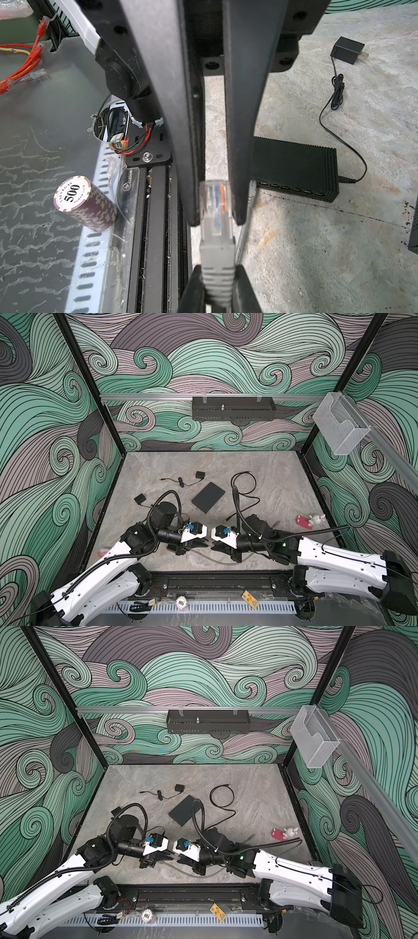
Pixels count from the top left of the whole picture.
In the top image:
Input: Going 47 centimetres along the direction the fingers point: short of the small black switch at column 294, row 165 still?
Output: Nope
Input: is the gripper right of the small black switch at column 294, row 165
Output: Nope
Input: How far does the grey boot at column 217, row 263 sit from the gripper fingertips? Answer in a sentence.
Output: The gap from the gripper tips to the grey boot at column 217, row 263 is around 0.9 inches.
